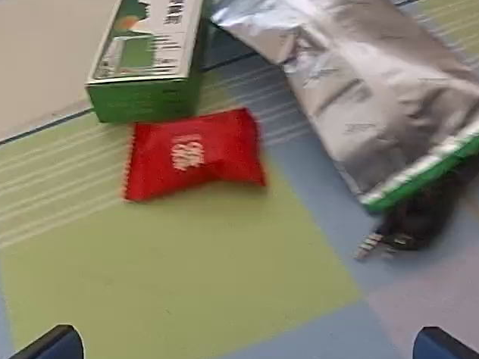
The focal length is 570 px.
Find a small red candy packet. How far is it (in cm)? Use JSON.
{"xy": [173, 156], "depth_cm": 26.4}
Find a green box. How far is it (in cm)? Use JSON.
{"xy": [148, 60], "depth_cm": 28.8}
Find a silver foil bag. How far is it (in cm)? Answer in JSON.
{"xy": [392, 104], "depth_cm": 24.6}
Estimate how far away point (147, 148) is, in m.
0.273
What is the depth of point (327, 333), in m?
0.219
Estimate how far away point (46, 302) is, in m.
0.239
